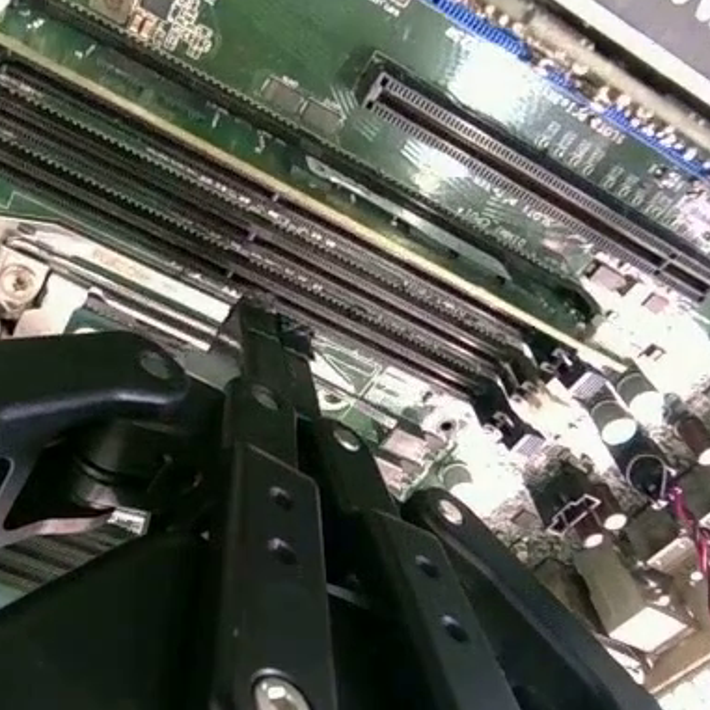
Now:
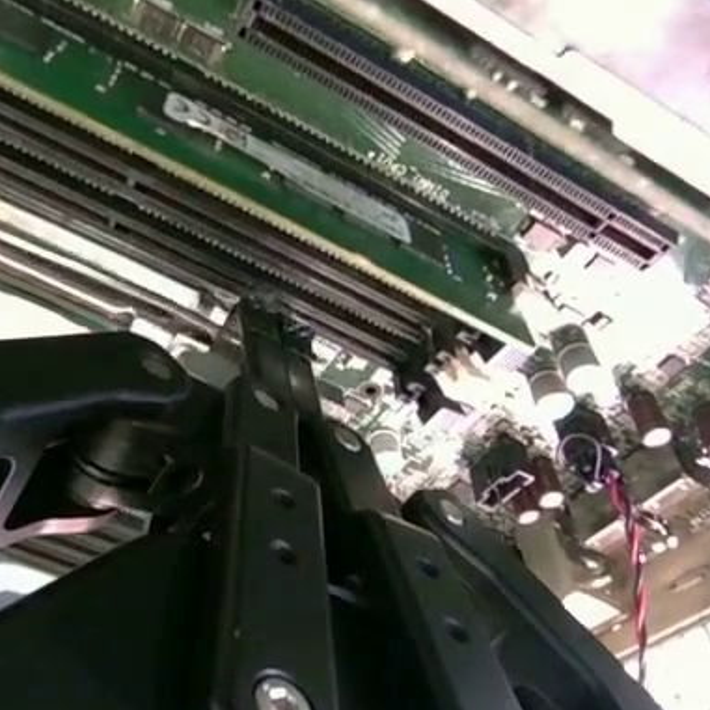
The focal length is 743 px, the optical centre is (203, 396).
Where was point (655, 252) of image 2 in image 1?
[709, 286]
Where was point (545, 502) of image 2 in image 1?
[609, 524]
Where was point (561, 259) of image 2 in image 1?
[622, 298]
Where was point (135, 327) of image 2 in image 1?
hidden
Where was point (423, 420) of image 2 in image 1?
[510, 447]
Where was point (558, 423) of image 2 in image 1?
[620, 447]
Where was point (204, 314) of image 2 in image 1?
hidden
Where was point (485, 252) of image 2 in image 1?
[563, 290]
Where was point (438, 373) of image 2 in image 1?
[521, 402]
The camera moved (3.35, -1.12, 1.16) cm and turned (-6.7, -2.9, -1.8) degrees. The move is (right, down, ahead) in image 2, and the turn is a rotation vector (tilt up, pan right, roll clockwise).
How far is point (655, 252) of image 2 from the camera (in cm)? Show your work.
Match in image 1: (709, 286)
Lens distortion: too large to triangulate
Estimated depth ≈ 13.6 cm
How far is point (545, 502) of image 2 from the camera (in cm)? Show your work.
Match in image 1: (609, 524)
Lens distortion: small
Without the rotation = (609, 524) rotated by (6.7, 2.9, 1.8) degrees = (650, 452)
Disparity in x = 650 − 545 = 105 px
Pixels from centre = 650 − 203 = 447 px
Depth = (focal length × move right − pixels from centre × move ahead) ÷ disparity = (743 × 3.35 − 447 × 1.16) ÷ 105 = (2489.05 − 518.52) ÷ 105 = 1970.53 ÷ 105 = 18.8 cm
